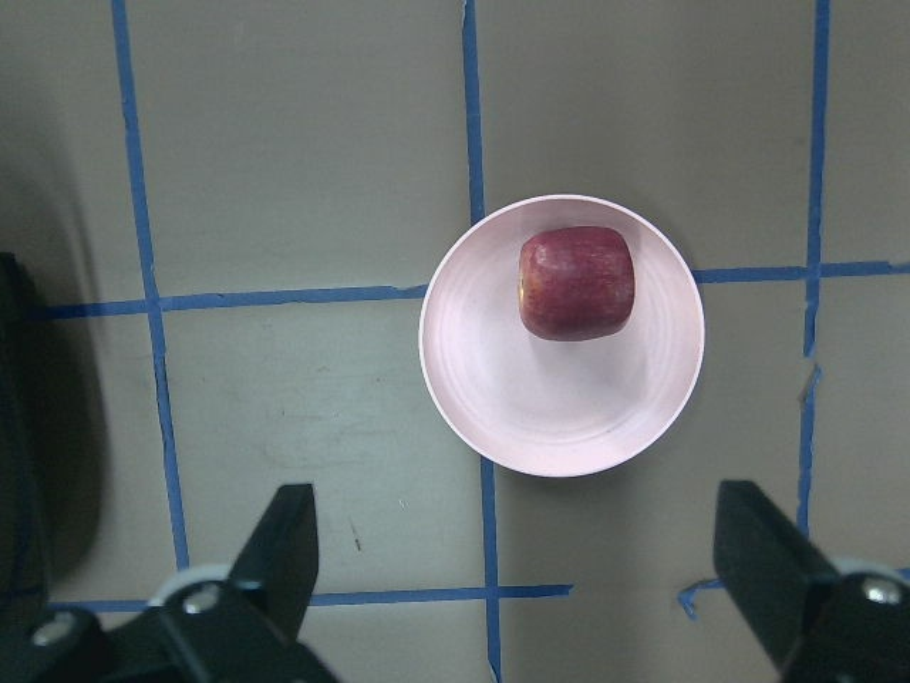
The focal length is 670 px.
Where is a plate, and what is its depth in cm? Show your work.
Pixel: (548, 409)
Edges: (420, 335), (704, 335)
Apparent size = 704 - 420 = 284 px
Physical size: about 19.6 cm
Depth = focal length * physical size / apparent size = 670 * 19.6 / 284 = 46.2 cm
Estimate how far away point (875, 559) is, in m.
0.509
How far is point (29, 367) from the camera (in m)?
0.490
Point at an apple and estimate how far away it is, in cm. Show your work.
Pixel: (576, 273)
Edges: (519, 283), (634, 283)
Apparent size = 634 - 519 = 115 px
Physical size: about 7.0 cm
Depth = focal length * physical size / apparent size = 670 * 7.0 / 115 = 40.8 cm
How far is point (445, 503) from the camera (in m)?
0.504
